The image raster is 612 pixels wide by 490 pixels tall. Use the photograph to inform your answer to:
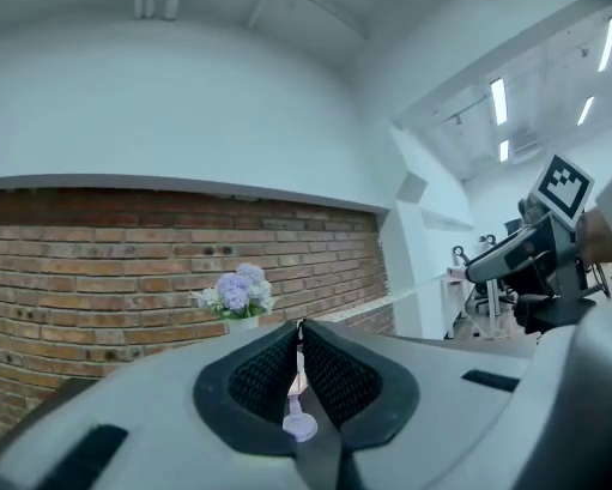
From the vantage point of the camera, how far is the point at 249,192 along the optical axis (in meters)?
0.684

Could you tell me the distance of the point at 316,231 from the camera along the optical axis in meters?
0.948

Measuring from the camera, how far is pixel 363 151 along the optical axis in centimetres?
119.4

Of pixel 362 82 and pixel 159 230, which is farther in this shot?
pixel 362 82

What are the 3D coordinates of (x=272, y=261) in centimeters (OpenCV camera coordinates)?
(-14.4, 7.4, 77.2)

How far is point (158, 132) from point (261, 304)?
70.0cm

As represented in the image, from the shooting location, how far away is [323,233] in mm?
975

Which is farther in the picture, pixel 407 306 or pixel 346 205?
pixel 407 306

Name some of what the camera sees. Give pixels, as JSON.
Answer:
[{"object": "tape", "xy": [410, 291]}]

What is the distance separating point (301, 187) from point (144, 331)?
2.713 feet

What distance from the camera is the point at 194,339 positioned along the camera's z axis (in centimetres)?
53.5

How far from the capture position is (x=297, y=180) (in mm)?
776

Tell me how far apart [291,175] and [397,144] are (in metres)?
0.867

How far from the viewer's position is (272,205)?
83.0 cm

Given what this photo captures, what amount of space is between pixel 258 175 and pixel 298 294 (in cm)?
54.3

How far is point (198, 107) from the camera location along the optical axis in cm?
56.5

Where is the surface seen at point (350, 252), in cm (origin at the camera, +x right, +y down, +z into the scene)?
(26.1, 4.4, 105.9)
